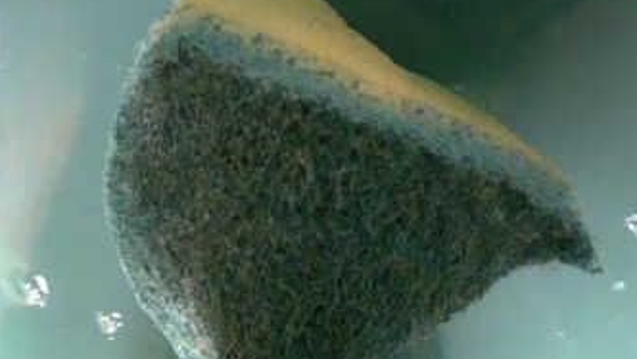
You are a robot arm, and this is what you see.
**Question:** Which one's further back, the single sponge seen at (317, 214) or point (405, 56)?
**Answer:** The farther one is point (405, 56).

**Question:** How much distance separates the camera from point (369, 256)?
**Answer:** Point (369, 256) sits about 2.9 inches away.

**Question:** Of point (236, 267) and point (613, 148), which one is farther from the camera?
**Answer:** Point (613, 148) is deeper.

